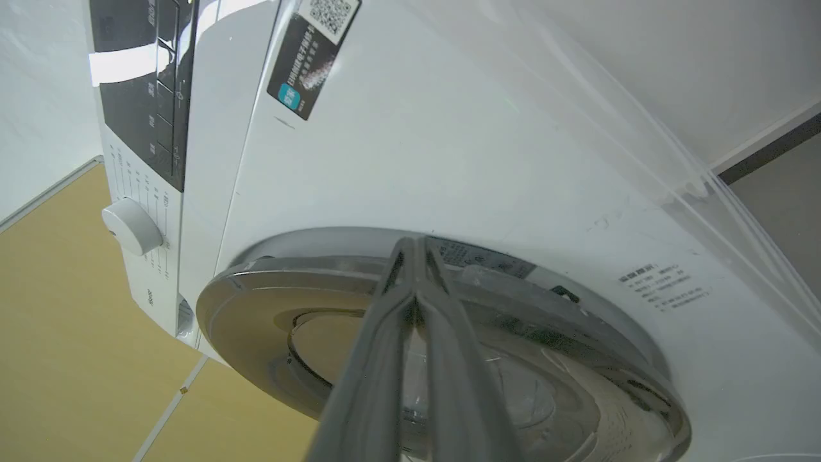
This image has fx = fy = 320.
<question>Does a 3 inches opening suffice to grasp the white knob across its width? (Y/N)</question>
<answer>Y</answer>
<question>Estimate the actual length of the white knob. (in inches) Digits only.</question>
<answer>2.5</answer>
